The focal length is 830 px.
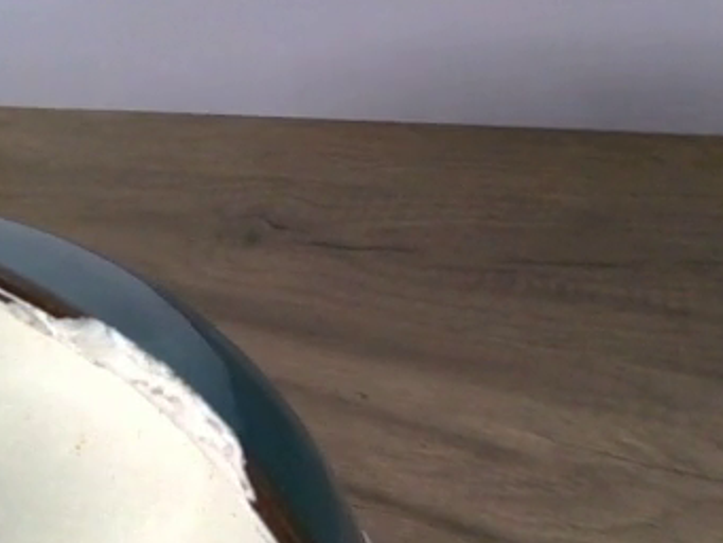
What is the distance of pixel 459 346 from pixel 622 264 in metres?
0.08

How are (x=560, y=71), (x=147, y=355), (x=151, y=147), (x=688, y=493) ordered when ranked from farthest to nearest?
(x=151, y=147)
(x=560, y=71)
(x=688, y=493)
(x=147, y=355)

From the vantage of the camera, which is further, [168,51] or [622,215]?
[168,51]

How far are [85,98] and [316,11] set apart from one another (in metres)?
0.25

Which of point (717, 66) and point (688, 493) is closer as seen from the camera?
point (688, 493)

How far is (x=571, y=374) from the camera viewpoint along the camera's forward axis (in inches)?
13.83

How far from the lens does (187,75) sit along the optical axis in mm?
545

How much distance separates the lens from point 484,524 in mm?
325

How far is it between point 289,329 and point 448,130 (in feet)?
0.47

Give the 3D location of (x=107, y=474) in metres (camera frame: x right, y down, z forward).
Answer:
(-0.032, 0.026, 0.102)

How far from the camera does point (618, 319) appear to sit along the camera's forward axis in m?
0.36

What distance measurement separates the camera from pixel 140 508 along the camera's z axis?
0.10 meters

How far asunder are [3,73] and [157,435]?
2.063ft

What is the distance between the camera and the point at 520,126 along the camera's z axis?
1.482ft

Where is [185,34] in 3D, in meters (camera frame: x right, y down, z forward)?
(-0.106, -0.141, 0.513)

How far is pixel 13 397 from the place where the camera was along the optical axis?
4.00 inches

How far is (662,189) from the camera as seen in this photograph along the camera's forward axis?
391 mm

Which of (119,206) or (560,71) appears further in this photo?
(119,206)

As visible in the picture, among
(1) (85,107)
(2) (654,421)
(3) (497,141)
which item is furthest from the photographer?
(1) (85,107)

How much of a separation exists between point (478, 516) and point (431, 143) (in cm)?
22.2

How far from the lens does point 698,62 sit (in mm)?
375

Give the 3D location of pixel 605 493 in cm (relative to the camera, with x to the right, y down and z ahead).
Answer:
(9.5, 8.6, 31.5)

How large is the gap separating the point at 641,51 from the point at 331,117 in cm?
19.6
